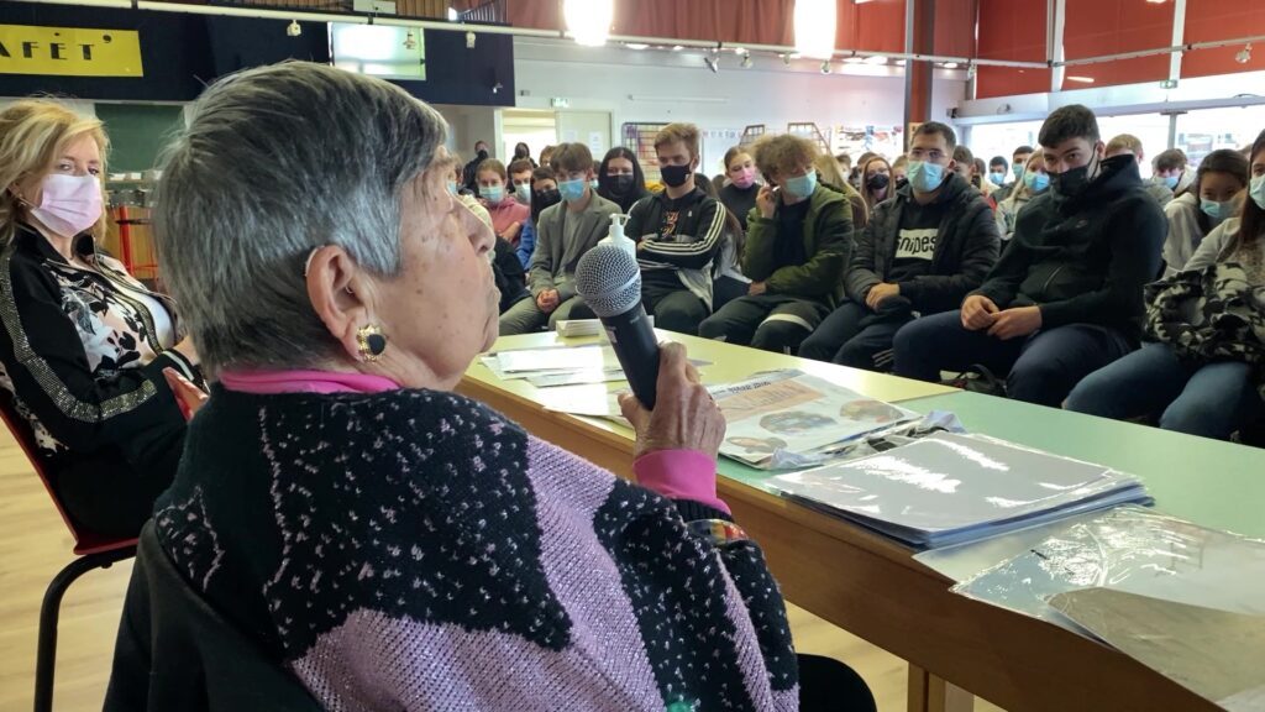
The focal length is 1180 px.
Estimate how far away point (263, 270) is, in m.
0.865
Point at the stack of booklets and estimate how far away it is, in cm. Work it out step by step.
Location: (958, 490)
Opposite edges: (776, 486), (1144, 490)
Span in the image = sqrt((1144 - 776)**2 + (490 - 486)**2) = 368 px
Actual span ~ 34.9 cm
Depth = focal length * actual span / span in the image = 1180 * 34.9 / 368 = 111.9 cm
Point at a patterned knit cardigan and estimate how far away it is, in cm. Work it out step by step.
Location: (463, 565)
Opposite edges: (174, 485), (792, 652)
Span in the image = sqrt((792 - 174)**2 + (652 - 485)**2) = 640 px
Actual span ~ 44.5 cm
Depth = focal length * actual span / span in the image = 1180 * 44.5 / 640 = 82.0 cm
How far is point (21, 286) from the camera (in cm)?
155.1
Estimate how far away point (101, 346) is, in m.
1.657
